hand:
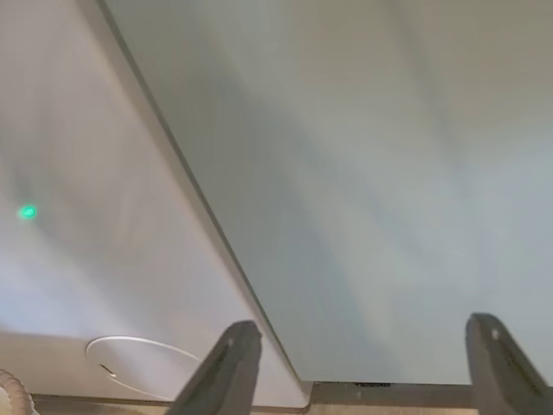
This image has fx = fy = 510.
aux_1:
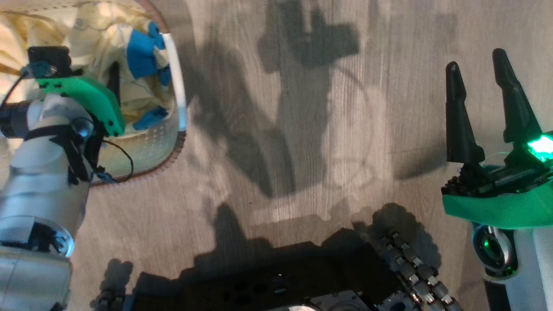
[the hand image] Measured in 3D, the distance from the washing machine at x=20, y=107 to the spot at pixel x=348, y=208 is 5.5 in.
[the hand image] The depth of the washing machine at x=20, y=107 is 8.8 in.
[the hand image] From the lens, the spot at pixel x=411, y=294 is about 10.3 in away.
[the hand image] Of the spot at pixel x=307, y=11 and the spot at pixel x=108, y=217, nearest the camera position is the spot at pixel x=307, y=11.
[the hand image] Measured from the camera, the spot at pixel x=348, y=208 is 8.9 in away.
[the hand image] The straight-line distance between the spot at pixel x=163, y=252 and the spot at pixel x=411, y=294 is 5.2 in.
